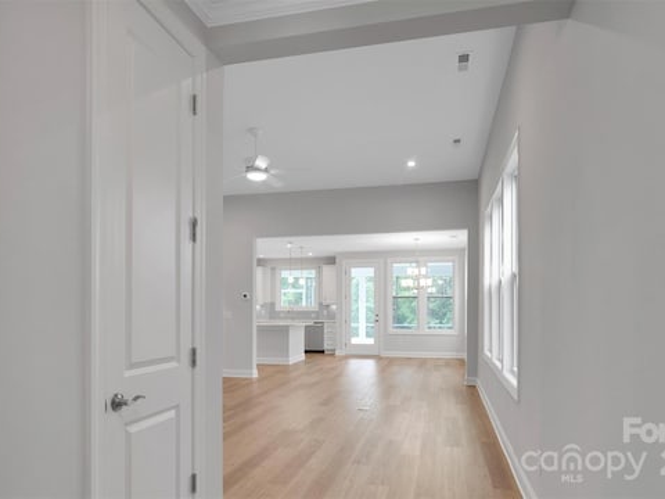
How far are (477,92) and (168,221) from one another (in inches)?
116

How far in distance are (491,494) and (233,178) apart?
521 centimetres

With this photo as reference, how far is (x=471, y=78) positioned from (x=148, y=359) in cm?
311

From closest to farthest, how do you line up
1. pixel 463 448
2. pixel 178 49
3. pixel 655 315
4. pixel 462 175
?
1. pixel 655 315
2. pixel 178 49
3. pixel 463 448
4. pixel 462 175

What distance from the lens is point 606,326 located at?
1.65m

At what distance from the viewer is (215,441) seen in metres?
2.55

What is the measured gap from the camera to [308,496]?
3.14m

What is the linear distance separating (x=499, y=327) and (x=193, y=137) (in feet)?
11.9

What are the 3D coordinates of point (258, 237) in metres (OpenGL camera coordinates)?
(-1.19, 0.19, -8.06)

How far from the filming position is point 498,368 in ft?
15.2

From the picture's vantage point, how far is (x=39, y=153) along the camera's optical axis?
151cm

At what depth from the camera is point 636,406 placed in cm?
141

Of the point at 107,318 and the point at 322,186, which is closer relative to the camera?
the point at 107,318

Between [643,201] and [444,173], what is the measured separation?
222 inches

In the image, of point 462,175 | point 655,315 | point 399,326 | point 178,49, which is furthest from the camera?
point 399,326

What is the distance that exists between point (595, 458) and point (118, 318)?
5.80ft

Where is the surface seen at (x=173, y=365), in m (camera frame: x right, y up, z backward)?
(-0.69, -0.50, -2.18)

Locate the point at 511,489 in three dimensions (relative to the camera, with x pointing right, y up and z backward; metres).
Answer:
(1.15, -1.55, -3.27)

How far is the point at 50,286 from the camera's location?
1.55m

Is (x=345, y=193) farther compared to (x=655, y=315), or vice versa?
(x=345, y=193)

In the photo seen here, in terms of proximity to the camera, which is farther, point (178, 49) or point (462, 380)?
point (462, 380)

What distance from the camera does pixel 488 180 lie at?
5.44 m

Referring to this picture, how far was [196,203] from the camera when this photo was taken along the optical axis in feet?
7.80
